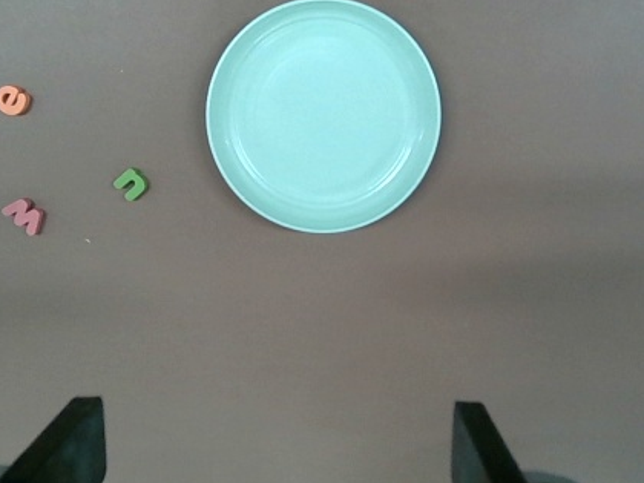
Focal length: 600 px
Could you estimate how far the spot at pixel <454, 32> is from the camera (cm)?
~49.8 centimetres

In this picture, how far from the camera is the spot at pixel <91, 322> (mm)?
~578 millimetres

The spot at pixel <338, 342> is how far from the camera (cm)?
~58.3 centimetres

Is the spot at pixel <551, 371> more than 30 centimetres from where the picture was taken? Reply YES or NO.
YES

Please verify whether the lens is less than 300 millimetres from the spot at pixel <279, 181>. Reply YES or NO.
NO

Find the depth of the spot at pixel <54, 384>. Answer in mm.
~598 millimetres

